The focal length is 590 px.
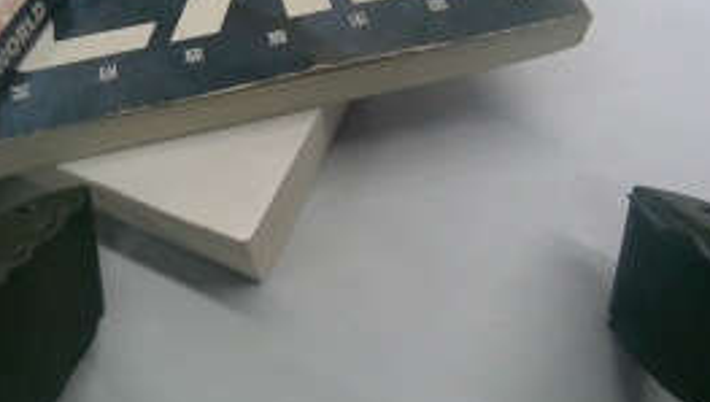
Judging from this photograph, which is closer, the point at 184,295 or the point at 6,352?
the point at 6,352

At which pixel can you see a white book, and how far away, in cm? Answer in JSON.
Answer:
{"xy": [206, 192], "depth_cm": 8.7}

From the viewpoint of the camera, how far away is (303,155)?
3.70 inches

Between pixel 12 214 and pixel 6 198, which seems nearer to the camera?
pixel 12 214

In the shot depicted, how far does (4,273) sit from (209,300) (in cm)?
4.1

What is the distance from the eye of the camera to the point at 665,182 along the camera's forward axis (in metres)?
0.12

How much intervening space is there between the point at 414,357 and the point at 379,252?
1.9 cm

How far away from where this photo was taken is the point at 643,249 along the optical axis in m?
0.08

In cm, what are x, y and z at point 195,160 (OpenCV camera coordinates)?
(-2.5, -0.6, 8.9)

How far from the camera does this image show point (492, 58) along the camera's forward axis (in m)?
0.10

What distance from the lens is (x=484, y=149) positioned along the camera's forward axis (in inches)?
4.53

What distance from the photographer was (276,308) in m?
0.10

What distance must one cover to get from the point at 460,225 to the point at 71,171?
0.07m

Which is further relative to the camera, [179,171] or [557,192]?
[557,192]

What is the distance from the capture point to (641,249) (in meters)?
0.08

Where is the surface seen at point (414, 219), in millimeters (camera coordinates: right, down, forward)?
(10, 3, 107)

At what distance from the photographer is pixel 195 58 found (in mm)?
87

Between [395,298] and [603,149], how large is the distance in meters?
0.05
